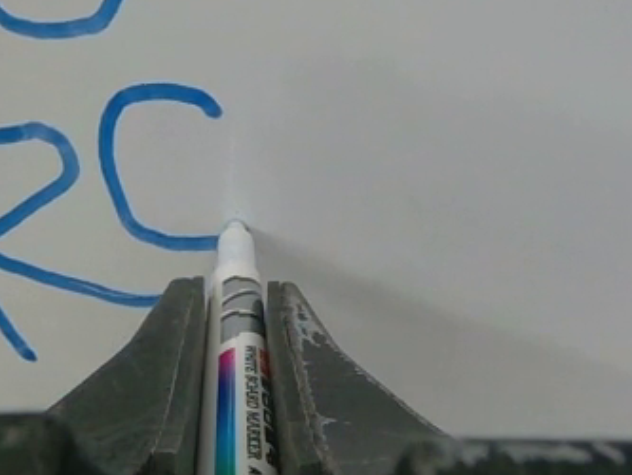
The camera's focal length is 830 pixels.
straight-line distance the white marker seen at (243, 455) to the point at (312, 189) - 9cm
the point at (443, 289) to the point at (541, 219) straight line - 3cm
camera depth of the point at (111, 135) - 17cm
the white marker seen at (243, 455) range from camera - 10cm
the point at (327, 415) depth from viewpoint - 9cm
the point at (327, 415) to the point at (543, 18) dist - 11cm
